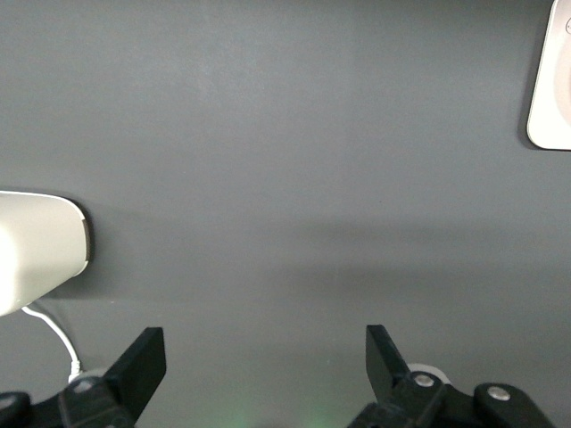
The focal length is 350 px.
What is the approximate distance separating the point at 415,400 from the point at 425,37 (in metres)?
0.521

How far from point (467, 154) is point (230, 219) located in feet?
1.249

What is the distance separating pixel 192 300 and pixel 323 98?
392 millimetres

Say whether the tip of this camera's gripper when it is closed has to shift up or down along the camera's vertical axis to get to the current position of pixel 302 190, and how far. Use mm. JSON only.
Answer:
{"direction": "up", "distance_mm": 105}

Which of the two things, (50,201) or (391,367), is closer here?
(391,367)

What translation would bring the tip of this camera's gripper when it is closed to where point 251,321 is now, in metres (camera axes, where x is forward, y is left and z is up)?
(0.432, 0.054, -0.117)

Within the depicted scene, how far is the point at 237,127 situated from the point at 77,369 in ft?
1.698

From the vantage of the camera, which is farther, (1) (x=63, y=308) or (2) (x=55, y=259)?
(1) (x=63, y=308)

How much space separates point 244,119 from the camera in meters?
0.517

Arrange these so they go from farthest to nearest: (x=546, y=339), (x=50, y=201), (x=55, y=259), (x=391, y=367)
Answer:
(x=546, y=339) > (x=50, y=201) > (x=55, y=259) > (x=391, y=367)

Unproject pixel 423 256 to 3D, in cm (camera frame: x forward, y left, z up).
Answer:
(56.4, -22.1, -6.3)

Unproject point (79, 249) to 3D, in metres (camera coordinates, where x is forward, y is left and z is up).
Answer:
(0.529, 0.321, -0.048)

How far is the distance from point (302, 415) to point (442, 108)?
58.1cm

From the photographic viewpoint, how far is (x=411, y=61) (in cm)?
49.4

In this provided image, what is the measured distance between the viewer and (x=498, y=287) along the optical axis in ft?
1.885

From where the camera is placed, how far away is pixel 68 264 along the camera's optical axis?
0.506 meters

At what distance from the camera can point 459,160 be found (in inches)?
20.73

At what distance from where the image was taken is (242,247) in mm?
565

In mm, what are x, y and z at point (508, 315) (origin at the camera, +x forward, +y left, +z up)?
(586, -377, -167)

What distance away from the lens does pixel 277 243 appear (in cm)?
56.3

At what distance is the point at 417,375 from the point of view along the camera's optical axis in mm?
110

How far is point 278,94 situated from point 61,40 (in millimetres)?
323

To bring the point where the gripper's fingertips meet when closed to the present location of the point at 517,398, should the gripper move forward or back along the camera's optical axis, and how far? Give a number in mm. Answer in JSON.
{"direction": "back", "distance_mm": 70}

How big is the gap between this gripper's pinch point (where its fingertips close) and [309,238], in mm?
398

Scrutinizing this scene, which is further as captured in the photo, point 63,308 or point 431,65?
point 63,308

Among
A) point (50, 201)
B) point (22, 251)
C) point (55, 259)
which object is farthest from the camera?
point (50, 201)

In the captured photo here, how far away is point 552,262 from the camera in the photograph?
56.3cm
